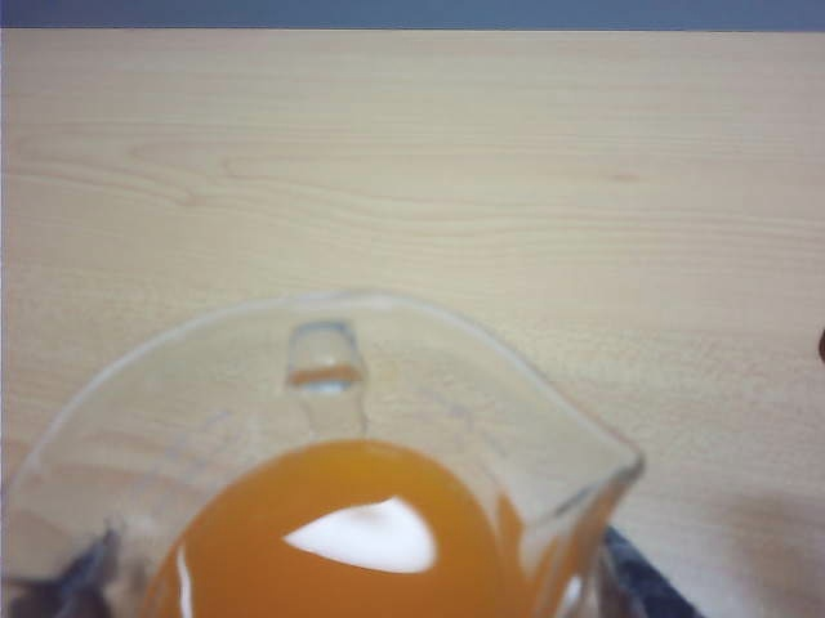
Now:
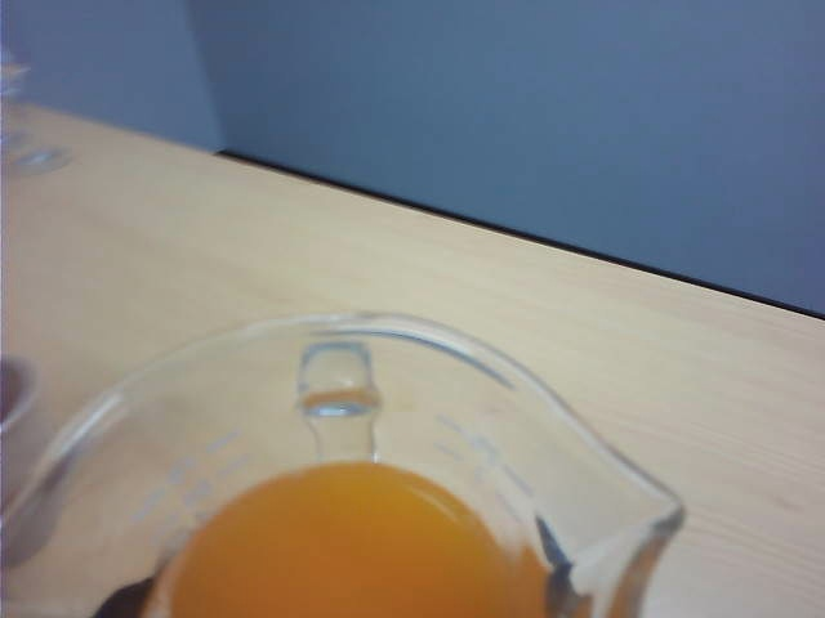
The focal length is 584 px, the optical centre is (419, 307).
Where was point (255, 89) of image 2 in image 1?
out of view
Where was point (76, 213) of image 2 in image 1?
out of view
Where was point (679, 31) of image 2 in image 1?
out of view
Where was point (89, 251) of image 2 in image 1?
out of view
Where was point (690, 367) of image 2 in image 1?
[479, 91]
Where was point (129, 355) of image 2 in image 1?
out of view
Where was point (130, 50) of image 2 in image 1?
out of view
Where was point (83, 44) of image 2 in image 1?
out of view
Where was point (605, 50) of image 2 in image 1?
out of view
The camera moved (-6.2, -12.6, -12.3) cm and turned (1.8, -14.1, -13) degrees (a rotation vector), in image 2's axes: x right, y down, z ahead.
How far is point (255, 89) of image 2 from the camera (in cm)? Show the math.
Same point in image 1: out of view, so can't triangulate
Estimated depth ≈ 218.3 cm
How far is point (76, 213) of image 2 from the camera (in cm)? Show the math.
Same point in image 1: out of view, so can't triangulate
Estimated depth ≈ 61.5 cm
